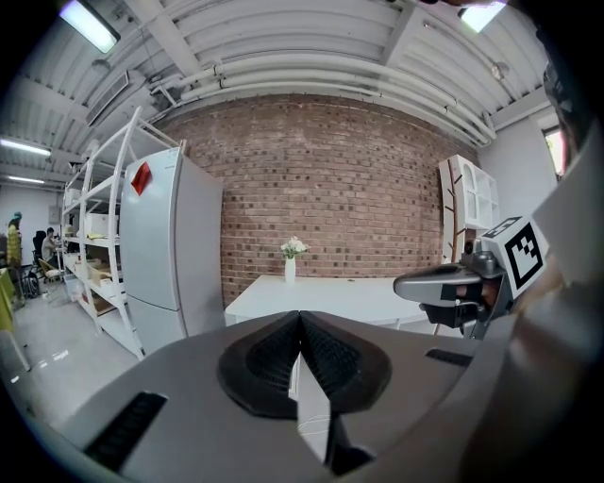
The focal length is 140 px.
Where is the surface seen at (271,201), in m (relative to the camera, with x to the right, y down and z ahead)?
(-0.238, -0.340, 1.147)

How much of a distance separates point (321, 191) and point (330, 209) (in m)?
0.169

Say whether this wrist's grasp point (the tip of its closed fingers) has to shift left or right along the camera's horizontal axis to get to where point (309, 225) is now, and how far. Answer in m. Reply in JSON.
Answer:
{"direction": "right", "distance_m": 0.066}

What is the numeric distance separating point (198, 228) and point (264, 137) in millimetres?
987

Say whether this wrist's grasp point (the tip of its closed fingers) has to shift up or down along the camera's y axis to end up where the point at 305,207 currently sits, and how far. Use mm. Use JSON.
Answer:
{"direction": "up", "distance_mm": 342}

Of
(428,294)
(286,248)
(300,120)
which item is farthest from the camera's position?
(300,120)

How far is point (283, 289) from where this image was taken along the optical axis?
89.5 cm

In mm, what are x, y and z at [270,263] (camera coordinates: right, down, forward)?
(-248, 181, 1176)

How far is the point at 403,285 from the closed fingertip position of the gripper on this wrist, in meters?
0.134

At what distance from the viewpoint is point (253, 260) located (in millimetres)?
1175

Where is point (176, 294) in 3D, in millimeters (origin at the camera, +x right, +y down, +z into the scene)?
(-655, 281, 596)

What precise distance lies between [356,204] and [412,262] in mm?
813

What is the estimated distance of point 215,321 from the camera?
3.253 ft

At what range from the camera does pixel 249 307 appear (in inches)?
25.16

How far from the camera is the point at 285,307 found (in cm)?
66.8

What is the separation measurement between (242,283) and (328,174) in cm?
120.7

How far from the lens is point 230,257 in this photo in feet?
3.857

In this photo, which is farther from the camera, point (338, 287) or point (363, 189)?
point (363, 189)

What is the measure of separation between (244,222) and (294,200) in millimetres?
459

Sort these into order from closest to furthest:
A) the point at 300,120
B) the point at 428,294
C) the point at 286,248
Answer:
1. the point at 428,294
2. the point at 286,248
3. the point at 300,120

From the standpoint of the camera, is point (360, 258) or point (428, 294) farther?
point (360, 258)

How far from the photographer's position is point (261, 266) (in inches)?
46.35

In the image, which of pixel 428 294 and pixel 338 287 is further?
pixel 338 287

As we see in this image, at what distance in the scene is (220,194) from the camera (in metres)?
1.050

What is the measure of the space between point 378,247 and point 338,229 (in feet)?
1.337

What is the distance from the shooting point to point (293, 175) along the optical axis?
113.4cm

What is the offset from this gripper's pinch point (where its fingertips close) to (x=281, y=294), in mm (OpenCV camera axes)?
(-116, 258, 700)
